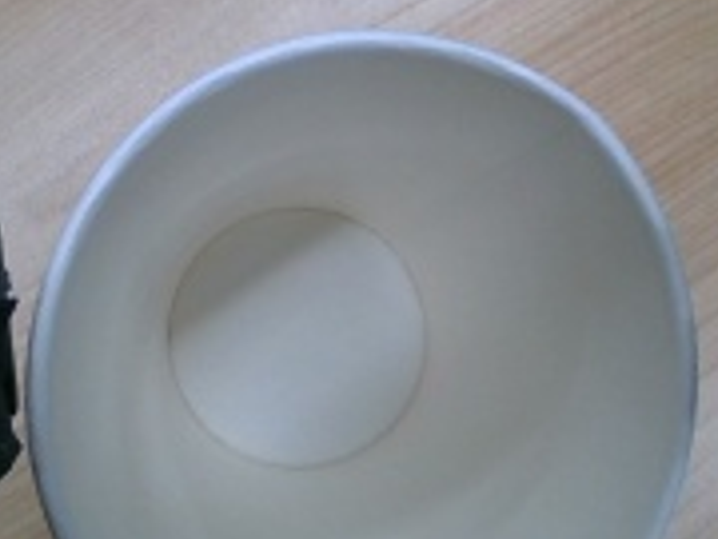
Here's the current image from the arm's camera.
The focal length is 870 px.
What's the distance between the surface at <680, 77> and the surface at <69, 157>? about 0.135 meters
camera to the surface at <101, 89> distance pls about 0.180 meters
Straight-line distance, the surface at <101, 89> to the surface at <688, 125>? about 0.129 meters
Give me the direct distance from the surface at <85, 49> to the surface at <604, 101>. about 0.114 meters
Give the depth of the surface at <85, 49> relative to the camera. about 0.180 meters
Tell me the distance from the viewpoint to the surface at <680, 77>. about 0.199 meters
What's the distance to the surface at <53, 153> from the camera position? about 0.178 meters
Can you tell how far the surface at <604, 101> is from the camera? about 0.196 meters
